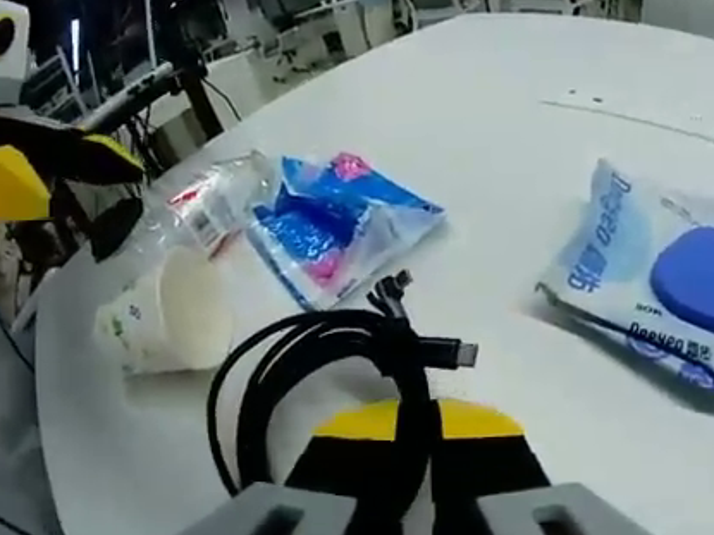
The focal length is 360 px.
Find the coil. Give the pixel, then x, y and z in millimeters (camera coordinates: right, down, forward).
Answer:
(313, 368), at (-21, 48, 166)

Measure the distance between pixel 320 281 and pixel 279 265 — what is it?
0.042 m

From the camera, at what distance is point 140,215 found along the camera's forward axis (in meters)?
0.414

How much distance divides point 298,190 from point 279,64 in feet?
15.247

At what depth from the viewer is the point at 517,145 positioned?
0.267 metres

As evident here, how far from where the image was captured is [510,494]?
0.180 feet

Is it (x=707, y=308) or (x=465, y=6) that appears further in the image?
(x=465, y=6)

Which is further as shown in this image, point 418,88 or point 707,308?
point 418,88

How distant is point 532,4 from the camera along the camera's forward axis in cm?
174.6

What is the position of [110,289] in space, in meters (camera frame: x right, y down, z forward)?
(-0.260, 0.029, 0.316)

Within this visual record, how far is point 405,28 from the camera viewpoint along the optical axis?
9.865ft

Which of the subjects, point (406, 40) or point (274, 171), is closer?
point (274, 171)

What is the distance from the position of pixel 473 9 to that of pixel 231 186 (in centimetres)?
293.9

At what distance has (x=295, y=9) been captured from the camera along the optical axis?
4349mm

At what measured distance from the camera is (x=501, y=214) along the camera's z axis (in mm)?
218

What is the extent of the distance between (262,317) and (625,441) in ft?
0.676

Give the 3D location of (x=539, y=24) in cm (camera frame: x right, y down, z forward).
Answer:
(37.6, -51.9, 57.3)

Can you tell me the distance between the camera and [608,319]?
12.9cm
